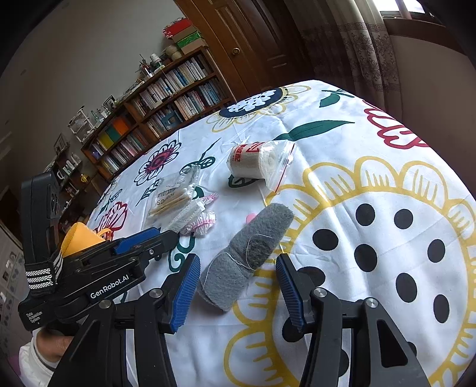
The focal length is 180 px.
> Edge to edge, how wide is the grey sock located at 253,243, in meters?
Best guess: 0.027 meters.
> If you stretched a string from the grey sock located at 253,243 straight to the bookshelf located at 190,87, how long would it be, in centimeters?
Roughly 152.6 centimeters in a straight line.
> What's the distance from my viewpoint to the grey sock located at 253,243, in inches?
About 4.9 inches.
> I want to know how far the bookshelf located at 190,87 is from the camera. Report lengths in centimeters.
It's 120.2 centimeters away.
